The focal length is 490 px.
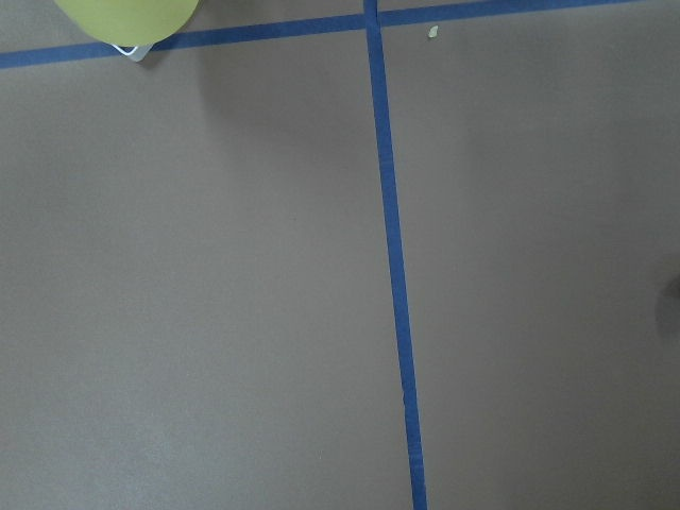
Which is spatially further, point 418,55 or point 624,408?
point 624,408

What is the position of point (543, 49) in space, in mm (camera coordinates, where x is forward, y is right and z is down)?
(328, 135, -139)

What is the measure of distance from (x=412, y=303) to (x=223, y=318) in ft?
0.432

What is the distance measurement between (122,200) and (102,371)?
12.0 cm

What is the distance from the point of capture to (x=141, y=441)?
1.150 ft

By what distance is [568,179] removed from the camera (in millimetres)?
337

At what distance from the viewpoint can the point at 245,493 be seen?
355mm

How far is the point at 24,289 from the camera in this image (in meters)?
0.339

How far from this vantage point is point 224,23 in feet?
1.064

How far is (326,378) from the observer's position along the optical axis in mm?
348

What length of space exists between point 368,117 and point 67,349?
0.858ft

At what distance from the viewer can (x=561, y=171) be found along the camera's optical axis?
33.6 cm

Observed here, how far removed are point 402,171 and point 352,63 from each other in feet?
0.258

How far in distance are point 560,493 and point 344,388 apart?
0.577ft

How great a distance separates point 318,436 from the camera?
35.2cm

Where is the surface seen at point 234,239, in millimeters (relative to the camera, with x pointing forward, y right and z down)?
(338, -73, -13)

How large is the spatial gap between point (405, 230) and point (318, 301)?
78mm

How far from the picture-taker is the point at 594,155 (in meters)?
0.335

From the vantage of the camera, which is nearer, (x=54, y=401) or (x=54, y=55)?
(x=54, y=55)

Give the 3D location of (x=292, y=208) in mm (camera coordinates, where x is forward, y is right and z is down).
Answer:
(336, -33, -33)
